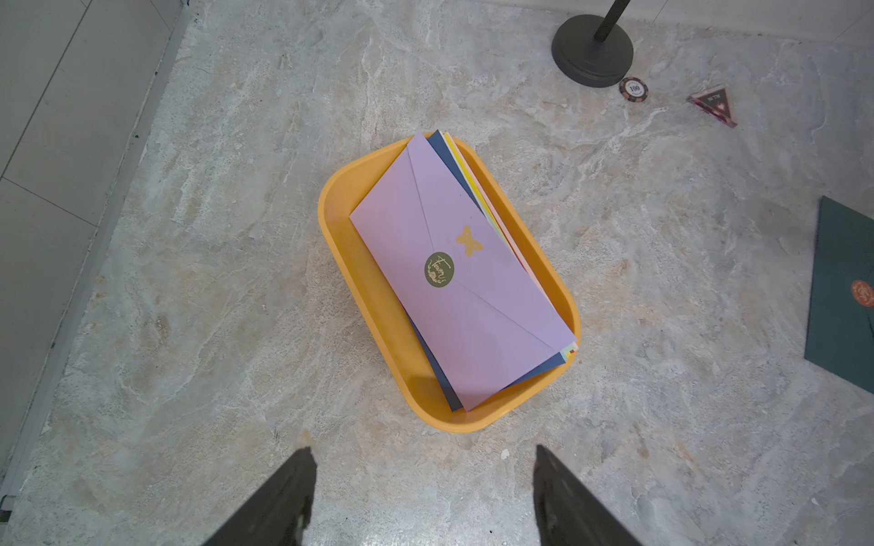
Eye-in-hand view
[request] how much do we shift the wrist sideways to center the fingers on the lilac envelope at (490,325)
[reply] 5.2 cm to the right
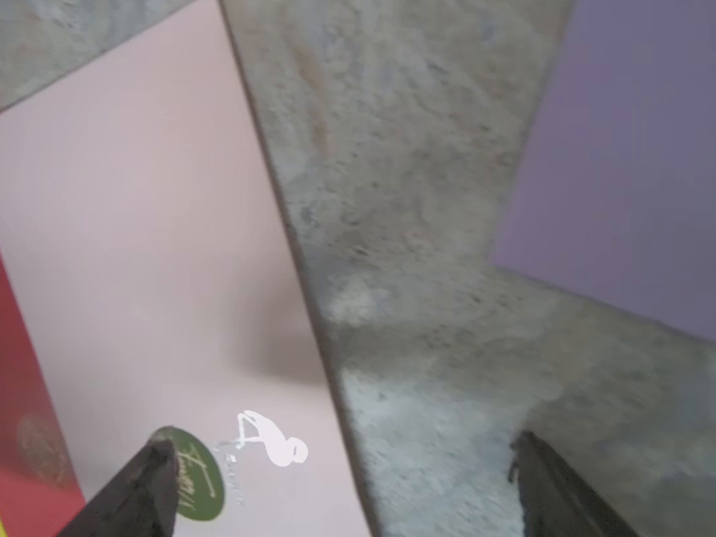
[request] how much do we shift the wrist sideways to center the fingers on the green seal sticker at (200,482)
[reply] 4.6 cm to the left
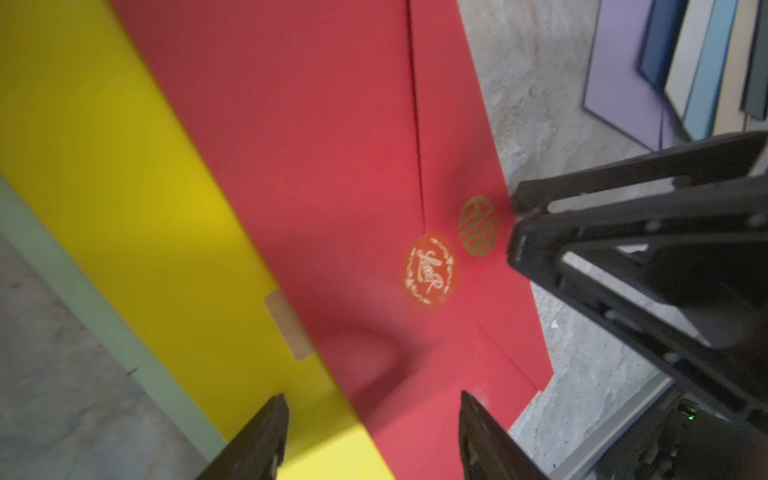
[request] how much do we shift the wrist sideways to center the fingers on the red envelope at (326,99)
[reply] 1.6 cm to the left
